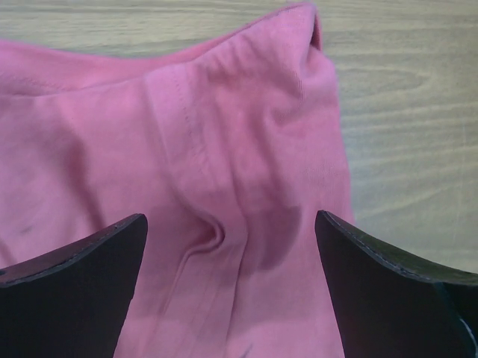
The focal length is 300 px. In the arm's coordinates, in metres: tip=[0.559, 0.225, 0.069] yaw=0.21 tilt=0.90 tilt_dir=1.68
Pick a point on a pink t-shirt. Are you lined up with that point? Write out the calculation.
Pink t-shirt: at (211, 138)
Spot straight below the gripper: (227, 215)
Gap right in the picture ≈ -0.008 m
Gap up in the picture ≈ 0.043 m
Picture right, in the arm's axes = (cos(yaw), sin(yaw)) = (cos(0.21), sin(0.21)) = (0.978, 0.208)
Picture up, in the arm's axes = (-sin(yaw), cos(yaw)) = (-0.208, 0.978)
Move = gap right × picture right + gap up × picture up = -0.008 × (0.978, 0.208) + 0.043 × (-0.208, 0.978) = (-0.017, 0.040) m
New position = tip + move = (0.559, 0.225) + (-0.017, 0.040) = (0.542, 0.265) m
Length of the move = √((-0.017)² + 0.040²) = 0.043 m
Lined up (within 0.02 m)? 0.043 ≥ 0.02, so no
